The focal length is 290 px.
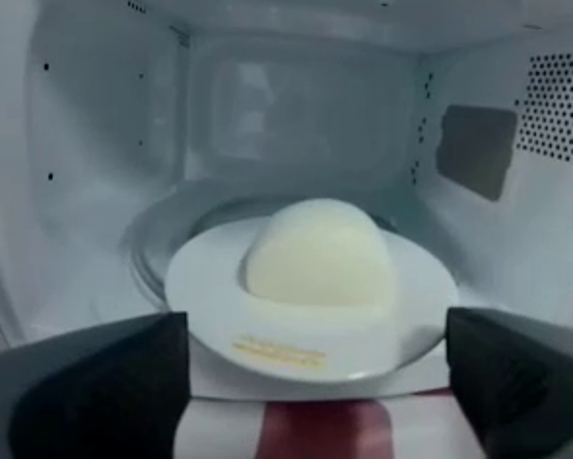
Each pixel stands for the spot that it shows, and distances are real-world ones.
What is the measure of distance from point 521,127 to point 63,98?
290mm

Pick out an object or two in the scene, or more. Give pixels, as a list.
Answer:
- open microwave (272, 4)
- white plate (220, 304)

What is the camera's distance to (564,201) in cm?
12.5

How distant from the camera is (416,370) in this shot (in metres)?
0.149

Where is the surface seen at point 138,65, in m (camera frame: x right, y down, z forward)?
(-0.138, -0.143, 0.225)

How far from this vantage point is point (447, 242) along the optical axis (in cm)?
23.6

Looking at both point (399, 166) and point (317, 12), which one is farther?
point (399, 166)

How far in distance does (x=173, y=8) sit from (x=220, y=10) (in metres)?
0.044

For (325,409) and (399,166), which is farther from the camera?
(399,166)

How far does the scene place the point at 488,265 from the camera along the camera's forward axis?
0.193m

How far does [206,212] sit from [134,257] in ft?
0.302

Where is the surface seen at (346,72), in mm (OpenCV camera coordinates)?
(70, -184, 306)

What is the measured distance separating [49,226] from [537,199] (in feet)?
0.939

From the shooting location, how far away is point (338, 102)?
32.4cm

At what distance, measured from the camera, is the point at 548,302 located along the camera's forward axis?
137 mm

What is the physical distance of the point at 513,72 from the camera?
0.152 meters

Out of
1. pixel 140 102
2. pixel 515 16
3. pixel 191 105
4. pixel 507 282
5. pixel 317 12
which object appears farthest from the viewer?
pixel 191 105

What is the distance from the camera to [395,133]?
33.5 centimetres
